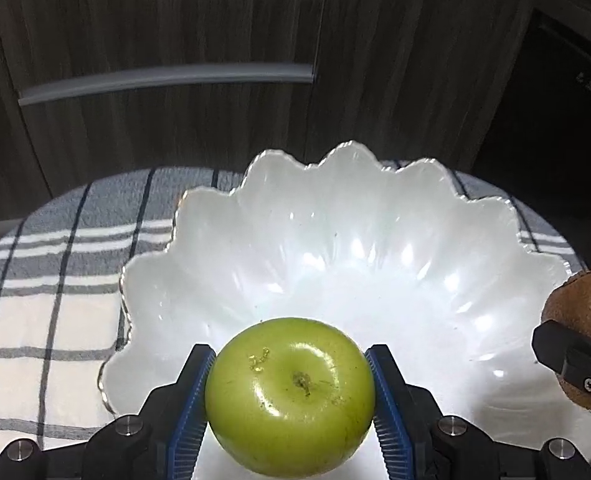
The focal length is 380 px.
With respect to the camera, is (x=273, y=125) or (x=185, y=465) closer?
(x=185, y=465)

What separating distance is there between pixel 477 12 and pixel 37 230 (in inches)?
30.39

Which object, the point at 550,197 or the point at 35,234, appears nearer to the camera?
the point at 35,234

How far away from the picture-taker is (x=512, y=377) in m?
0.218

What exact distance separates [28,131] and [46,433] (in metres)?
0.689

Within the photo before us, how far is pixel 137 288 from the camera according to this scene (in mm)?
187

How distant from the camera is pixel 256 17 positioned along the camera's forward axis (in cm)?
56.7

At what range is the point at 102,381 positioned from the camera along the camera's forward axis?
0.472 ft

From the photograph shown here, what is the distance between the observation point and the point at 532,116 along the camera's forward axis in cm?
60.4

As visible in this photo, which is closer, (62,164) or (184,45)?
(184,45)

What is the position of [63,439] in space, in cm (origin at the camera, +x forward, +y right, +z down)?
(17.7, -14.1, 11.9)

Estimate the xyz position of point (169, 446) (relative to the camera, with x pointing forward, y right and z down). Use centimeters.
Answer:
(6.7, -2.6, 4.2)

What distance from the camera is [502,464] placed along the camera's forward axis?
61 mm

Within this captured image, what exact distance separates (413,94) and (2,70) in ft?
2.667

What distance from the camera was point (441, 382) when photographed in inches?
8.86

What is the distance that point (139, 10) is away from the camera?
1.692ft

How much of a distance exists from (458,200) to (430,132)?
0.599 metres
